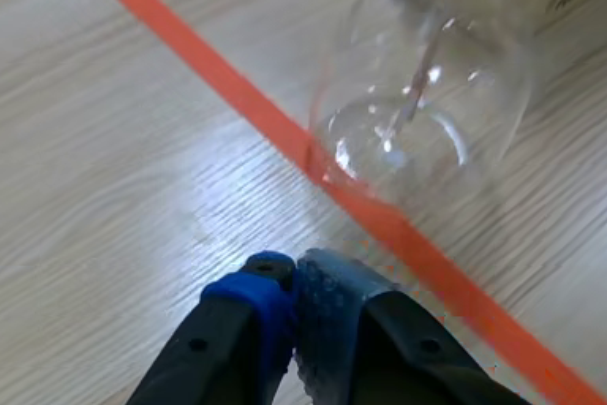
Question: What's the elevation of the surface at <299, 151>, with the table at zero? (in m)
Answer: It's 0.000 metres up.

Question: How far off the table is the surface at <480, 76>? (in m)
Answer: Its height is 0.073 metres.

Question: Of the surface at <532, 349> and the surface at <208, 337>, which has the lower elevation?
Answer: It's the surface at <532, 349>.

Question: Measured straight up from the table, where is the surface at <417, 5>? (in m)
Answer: Its height is 0.097 metres.

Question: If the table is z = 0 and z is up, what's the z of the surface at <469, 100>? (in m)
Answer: It's 0.063 metres up.

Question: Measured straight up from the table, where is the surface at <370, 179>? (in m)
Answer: Its height is 0.019 metres.

